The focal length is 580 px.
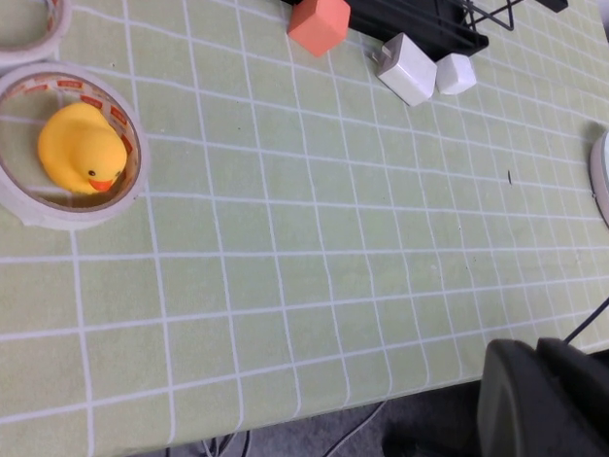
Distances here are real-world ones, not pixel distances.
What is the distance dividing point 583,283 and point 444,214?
277mm

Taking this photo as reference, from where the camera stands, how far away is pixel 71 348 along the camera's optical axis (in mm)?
317

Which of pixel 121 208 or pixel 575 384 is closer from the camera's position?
pixel 575 384

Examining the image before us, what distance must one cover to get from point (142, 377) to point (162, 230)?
0.091m

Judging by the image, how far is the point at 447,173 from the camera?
0.610m

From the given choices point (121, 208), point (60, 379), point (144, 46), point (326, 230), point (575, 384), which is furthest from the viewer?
point (326, 230)

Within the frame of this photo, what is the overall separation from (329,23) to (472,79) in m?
0.224

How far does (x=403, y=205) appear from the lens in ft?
1.793

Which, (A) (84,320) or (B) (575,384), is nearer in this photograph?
(B) (575,384)

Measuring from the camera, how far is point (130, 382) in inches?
13.10

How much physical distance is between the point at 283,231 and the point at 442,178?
233 mm

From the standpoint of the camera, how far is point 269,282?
41.7 centimetres

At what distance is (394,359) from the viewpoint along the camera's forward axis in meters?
0.481

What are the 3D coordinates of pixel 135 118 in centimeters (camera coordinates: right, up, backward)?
(-10.4, 6.8, -36.5)

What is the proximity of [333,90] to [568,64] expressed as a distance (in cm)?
57.1

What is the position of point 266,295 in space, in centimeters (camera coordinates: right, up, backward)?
(-2.7, -4.7, -41.2)

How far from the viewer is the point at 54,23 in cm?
35.0

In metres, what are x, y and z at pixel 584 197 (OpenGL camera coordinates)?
(0.387, 0.042, -0.821)

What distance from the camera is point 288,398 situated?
0.402m

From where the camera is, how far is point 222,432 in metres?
0.367

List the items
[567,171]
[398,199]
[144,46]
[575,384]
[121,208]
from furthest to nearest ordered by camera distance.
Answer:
[567,171] > [398,199] > [144,46] > [121,208] > [575,384]

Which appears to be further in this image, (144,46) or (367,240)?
(367,240)

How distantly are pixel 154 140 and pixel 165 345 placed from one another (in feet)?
0.440
